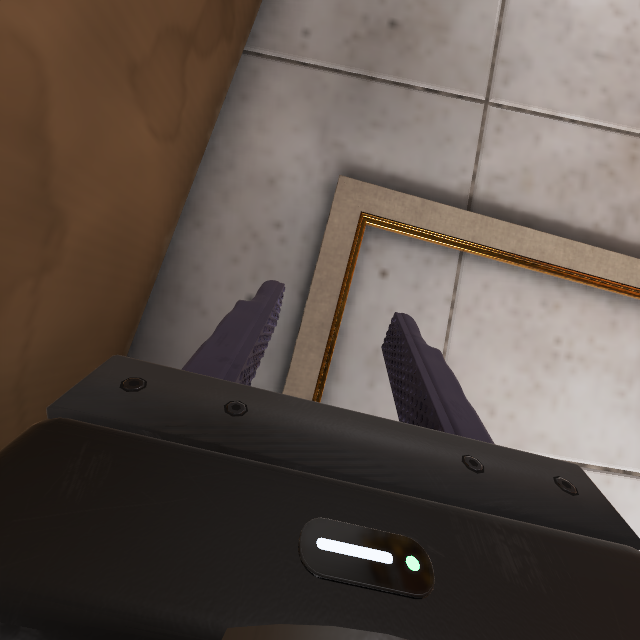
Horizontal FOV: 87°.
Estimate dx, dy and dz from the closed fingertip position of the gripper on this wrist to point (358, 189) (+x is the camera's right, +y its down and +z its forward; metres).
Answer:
(0.023, -0.105, 0.088)

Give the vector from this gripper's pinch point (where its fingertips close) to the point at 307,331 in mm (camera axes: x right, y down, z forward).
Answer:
(-18, 11, 84)

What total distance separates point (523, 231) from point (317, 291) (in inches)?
7.07

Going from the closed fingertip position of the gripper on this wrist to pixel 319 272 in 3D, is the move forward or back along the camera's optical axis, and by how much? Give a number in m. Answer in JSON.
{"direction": "forward", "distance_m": 0.085}

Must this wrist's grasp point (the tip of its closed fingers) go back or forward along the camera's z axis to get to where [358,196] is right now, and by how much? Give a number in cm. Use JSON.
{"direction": "forward", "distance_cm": 8.7}

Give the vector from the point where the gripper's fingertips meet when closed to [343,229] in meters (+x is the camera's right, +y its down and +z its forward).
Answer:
(0.011, -0.072, 0.087)

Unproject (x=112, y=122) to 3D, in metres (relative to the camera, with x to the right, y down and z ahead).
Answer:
(-0.106, -0.101, 0.171)

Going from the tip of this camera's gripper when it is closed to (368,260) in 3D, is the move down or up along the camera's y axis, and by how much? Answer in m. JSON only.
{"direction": "up", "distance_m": 0.049}

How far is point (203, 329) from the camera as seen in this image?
0.280 m

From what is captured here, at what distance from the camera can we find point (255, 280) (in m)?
0.282

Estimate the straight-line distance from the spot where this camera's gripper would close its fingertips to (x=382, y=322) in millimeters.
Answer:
111

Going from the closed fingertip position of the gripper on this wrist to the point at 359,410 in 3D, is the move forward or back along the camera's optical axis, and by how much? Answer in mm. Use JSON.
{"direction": "forward", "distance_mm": 99}

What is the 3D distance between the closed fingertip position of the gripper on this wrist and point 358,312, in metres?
0.103

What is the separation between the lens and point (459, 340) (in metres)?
0.290

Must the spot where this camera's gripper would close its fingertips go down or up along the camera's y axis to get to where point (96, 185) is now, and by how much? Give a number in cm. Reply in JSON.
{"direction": "up", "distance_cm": 6.9}

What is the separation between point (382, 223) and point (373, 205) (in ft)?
0.053

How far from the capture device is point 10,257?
143 mm

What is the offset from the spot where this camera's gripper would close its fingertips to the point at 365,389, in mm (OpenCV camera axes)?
(31, 61, 100)

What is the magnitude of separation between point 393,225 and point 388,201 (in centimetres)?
2.0

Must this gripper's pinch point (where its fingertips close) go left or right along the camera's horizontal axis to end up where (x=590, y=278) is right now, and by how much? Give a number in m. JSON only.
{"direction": "right", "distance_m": 0.220}
